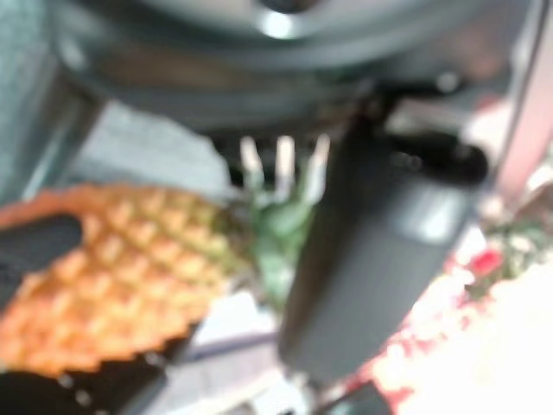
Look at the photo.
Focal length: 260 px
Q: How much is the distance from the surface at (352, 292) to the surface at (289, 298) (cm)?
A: Looks like 2.7 cm.
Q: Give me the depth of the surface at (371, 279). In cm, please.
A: Estimated at 6.3 cm.
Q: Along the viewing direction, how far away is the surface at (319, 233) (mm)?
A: Around 68 mm.
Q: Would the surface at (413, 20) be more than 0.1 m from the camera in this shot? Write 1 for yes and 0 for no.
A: 0
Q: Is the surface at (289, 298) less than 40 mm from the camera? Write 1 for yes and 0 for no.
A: 0
